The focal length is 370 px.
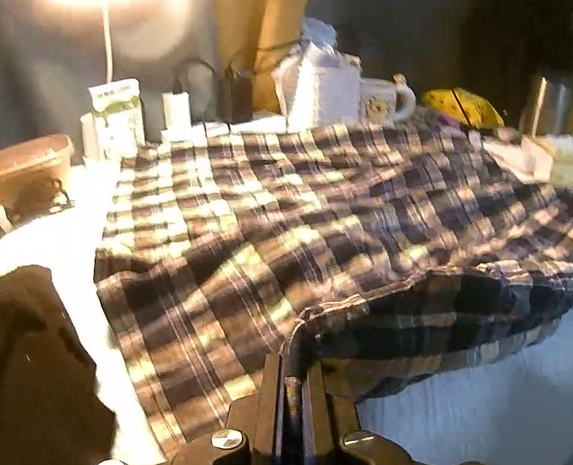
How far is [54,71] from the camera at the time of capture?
0.403 metres

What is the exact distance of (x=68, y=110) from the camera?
1.468 feet

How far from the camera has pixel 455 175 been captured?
1.318 feet

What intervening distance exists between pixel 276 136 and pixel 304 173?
9.8 centimetres

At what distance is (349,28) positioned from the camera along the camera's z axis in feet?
2.332

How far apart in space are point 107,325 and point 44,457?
0.110 metres

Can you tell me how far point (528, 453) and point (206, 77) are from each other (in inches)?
22.34

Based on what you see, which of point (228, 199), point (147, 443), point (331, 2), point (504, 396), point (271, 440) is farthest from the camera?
point (331, 2)

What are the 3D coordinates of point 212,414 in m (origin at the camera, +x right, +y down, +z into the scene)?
(-0.039, 0.094, 0.174)

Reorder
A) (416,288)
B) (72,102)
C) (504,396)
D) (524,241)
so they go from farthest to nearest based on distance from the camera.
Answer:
(72,102), (524,241), (504,396), (416,288)

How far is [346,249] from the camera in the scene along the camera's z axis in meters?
0.274

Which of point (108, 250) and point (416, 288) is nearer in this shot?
point (416, 288)

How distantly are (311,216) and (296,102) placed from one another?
0.998ft

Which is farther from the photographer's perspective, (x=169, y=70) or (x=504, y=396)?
(x=169, y=70)

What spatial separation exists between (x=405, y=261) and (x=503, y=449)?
0.163 m

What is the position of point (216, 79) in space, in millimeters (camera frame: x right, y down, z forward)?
(-105, -231, 521)

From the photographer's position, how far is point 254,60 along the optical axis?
1.774 ft

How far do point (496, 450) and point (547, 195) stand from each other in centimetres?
31.4

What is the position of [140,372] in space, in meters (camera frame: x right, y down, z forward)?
(-0.088, 0.081, 0.198)

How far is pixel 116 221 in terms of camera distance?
0.351 meters

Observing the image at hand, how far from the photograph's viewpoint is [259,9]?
49.1cm

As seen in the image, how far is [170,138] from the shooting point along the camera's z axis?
508mm

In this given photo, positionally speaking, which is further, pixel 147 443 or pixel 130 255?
pixel 130 255
